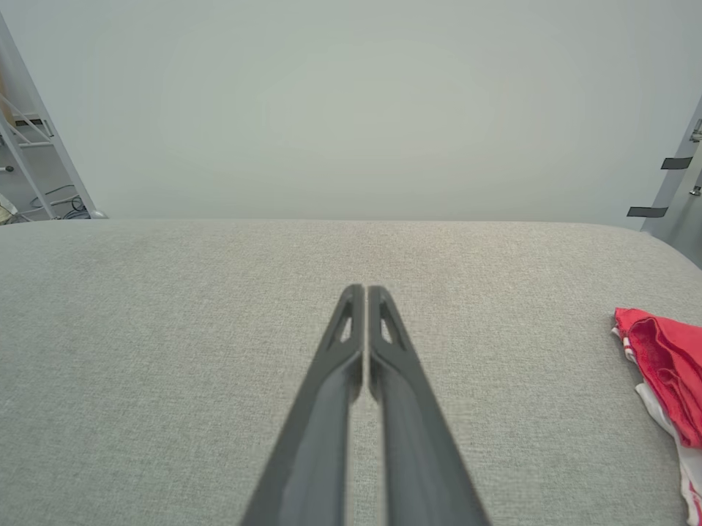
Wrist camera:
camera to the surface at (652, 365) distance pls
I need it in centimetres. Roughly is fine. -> 26 cm.
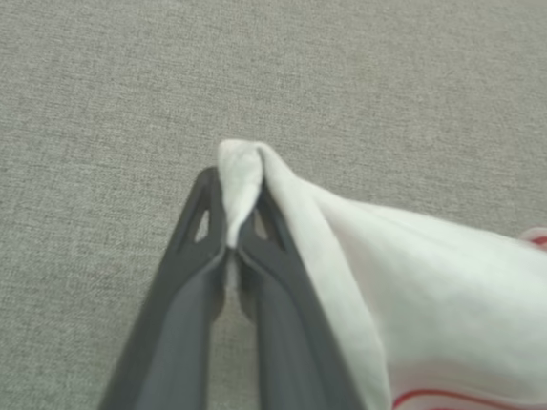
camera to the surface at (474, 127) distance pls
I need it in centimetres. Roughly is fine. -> 24 cm.
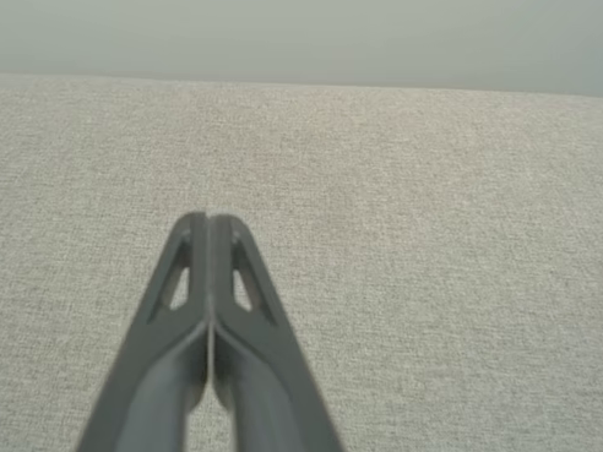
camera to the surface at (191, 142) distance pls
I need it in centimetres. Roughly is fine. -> 39 cm.
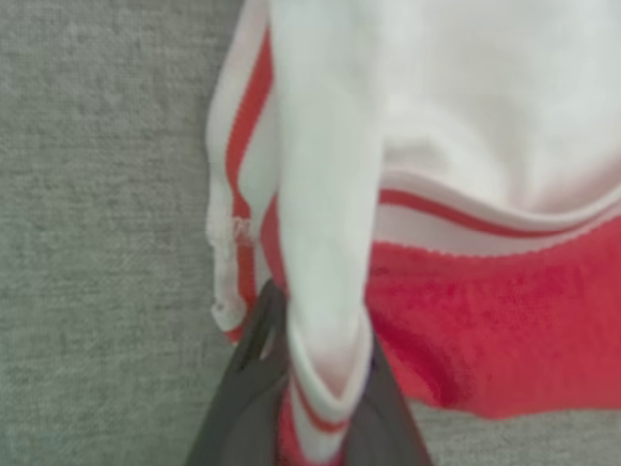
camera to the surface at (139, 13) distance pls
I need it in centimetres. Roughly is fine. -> 9 cm.
